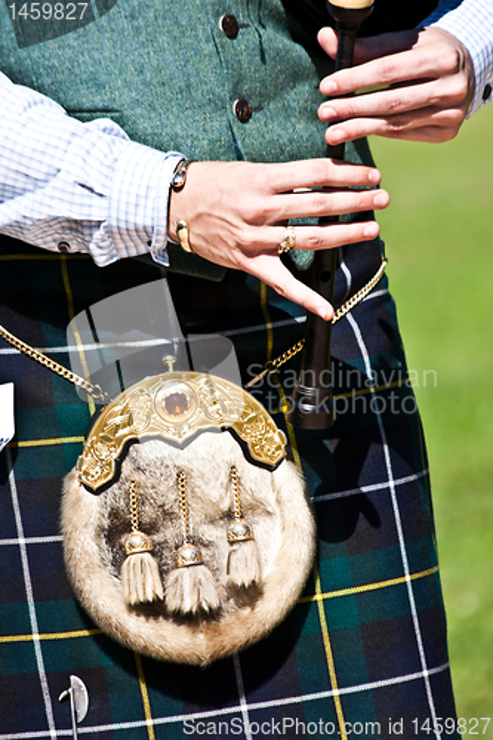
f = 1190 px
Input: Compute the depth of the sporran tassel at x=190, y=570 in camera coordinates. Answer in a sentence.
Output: The depth is 980 millimeters.
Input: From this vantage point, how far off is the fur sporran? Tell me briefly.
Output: Looks like 996 millimeters.
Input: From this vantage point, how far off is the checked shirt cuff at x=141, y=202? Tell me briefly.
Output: Roughly 910 millimeters from the viewpoint.
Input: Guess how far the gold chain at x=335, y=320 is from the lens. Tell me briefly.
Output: 1053 millimeters.
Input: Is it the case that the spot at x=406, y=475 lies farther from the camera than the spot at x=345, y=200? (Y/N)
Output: Y
